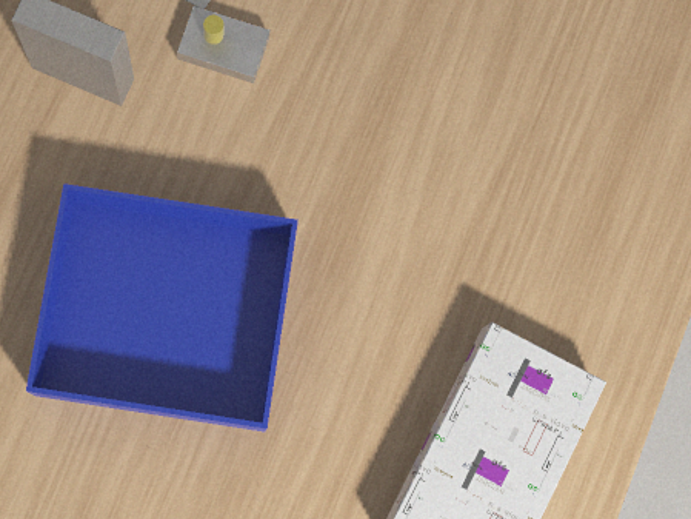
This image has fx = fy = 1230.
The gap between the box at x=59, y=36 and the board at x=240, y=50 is 0.038 m.
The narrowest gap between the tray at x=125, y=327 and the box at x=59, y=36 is 0.080 m.
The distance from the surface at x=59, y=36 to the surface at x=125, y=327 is 0.226 m.
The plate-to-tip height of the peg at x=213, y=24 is 0.022 m.
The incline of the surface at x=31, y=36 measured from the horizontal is 89°.
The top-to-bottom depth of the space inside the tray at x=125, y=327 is 0.043 m.
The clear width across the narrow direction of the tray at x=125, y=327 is 0.150 m.
